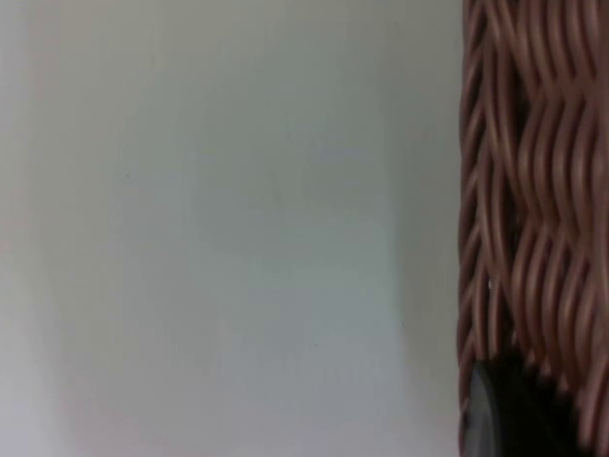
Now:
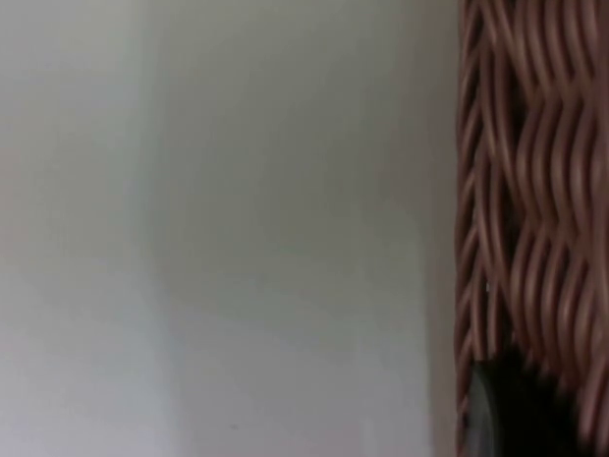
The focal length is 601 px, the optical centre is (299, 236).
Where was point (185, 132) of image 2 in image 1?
out of view
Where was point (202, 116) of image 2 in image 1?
out of view
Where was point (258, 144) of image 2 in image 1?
out of view
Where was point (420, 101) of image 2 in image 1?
out of view
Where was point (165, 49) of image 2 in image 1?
out of view
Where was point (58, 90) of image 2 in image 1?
out of view
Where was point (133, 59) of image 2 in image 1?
out of view
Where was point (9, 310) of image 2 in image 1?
out of view
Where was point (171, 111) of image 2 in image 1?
out of view
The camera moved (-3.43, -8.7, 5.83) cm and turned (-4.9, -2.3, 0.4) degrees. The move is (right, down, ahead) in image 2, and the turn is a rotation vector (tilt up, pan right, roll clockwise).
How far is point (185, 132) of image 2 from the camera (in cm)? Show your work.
In image 1: out of view, so can't triangulate
Depth ≈ 14.5 cm
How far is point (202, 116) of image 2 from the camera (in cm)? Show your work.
In image 1: out of view, so can't triangulate
Depth ≈ 14.6 cm
